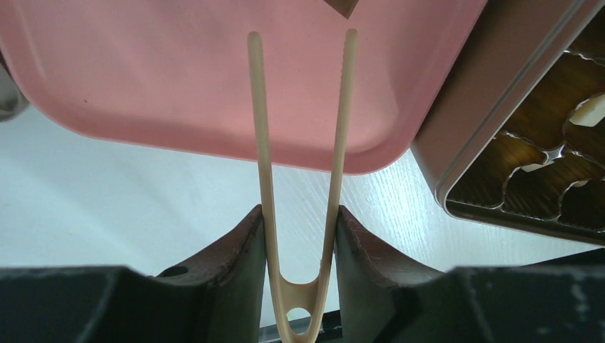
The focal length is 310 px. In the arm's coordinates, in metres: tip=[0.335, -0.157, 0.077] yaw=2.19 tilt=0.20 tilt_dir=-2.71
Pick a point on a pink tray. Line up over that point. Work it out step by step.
Pink tray: pixel (129, 68)
Where the gripper would land: (297, 136)
Offset right in the picture ~ -0.091 m
Offset up in the picture ~ 0.049 m
Picture right, in the arm's axes = (cos(yaw), sin(yaw)) = (cos(2.19), sin(2.19)) = (-0.580, 0.814)
Picture up, in the arm's axes = (-sin(yaw), cos(yaw)) = (-0.814, -0.580)
Move = offset right * picture right + offset up * picture up = -0.091 * (-0.580, 0.814) + 0.049 * (-0.814, -0.580) = (0.013, -0.102) m
New position = tip + move = (0.335, -0.157) + (0.013, -0.102) = (0.348, -0.259) m
Distance to move = sqrt(0.013**2 + (-0.102)**2) = 0.103 m
Lined up already (within 0.02 m)? 0.103 >= 0.02, so no
